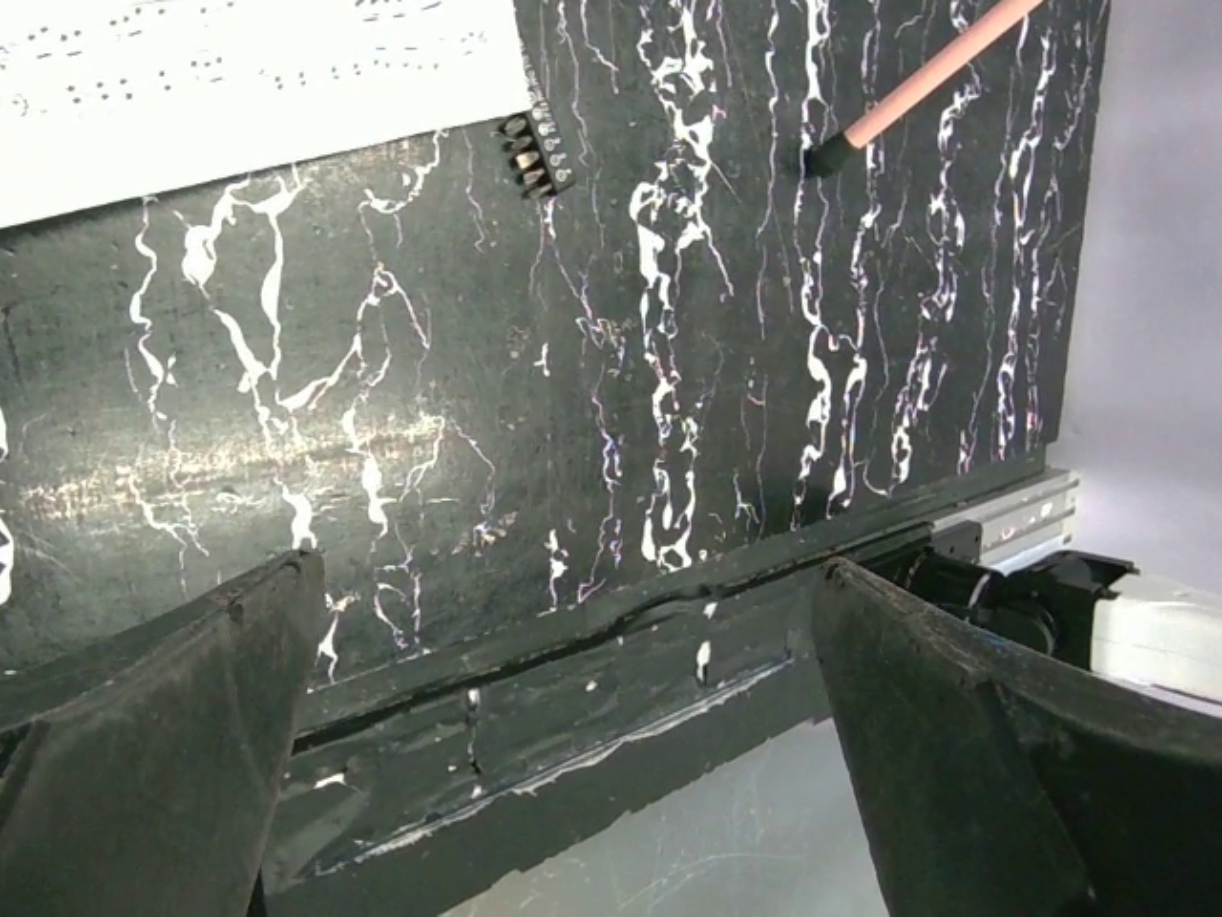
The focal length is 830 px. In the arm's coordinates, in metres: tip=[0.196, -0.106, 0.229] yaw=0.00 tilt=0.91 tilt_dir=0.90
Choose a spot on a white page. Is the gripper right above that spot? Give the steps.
White page: at (88, 104)
Where the gripper would land: (215, 417)
Gap right in the image: about -0.039 m
Gap up in the image: about 0.100 m
Image right, in the arm's axes = (cos(yaw), sin(yaw)) = (cos(0.00), sin(0.00)) = (1.000, 0.000)
Image up, in the arm's axes = (-sin(yaw), cos(yaw)) = (0.000, 1.000)
Move = gap right * image right + gap up * image up = -0.039 * (1.000, 0.000) + 0.100 * (0.000, 1.000) = (-0.039, 0.100) m
New position = tip + move = (0.196, -0.106) + (-0.039, 0.100) = (0.157, -0.006) m
Length of the move = sqrt((-0.039)^2 + 0.100^2) = 0.107 m
Lined up (within 0.02 m)? 0.107 >= 0.02, so no
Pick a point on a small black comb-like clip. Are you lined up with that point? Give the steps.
Small black comb-like clip: at (539, 148)
Where the gripper would land: (215, 417)
Gap right in the image: about 0.143 m
Gap up in the image: about 0.110 m
Image right, in the arm's axes = (cos(yaw), sin(yaw)) = (cos(0.00), sin(0.00)) = (1.000, 0.000)
Image up, in the arm's axes = (-sin(yaw), cos(yaw)) = (0.000, 1.000)
Move = gap right * image right + gap up * image up = 0.143 * (1.000, 0.000) + 0.110 * (0.000, 1.000) = (0.143, 0.110) m
New position = tip + move = (0.196, -0.106) + (0.143, 0.110) = (0.339, 0.004) m
Length of the move = sqrt(0.143^2 + 0.110^2) = 0.180 m
Lined up (within 0.02 m)? 0.180 >= 0.02, so no
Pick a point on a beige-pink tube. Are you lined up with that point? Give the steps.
Beige-pink tube: at (959, 46)
Where the gripper would land: (215, 417)
Gap right in the image: about 0.353 m
Gap up in the image: about 0.172 m
Image right, in the arm's axes = (cos(yaw), sin(yaw)) = (cos(0.00), sin(0.00)) = (1.000, 0.000)
Image up, in the arm's axes = (-sin(yaw), cos(yaw)) = (0.000, 1.000)
Move = gap right * image right + gap up * image up = 0.353 * (1.000, 0.000) + 0.172 * (0.000, 1.000) = (0.353, 0.172) m
New position = tip + move = (0.196, -0.106) + (0.353, 0.172) = (0.549, 0.066) m
Length of the move = sqrt(0.353^2 + 0.172^2) = 0.393 m
Lined up (within 0.02 m)? 0.393 >= 0.02, so no
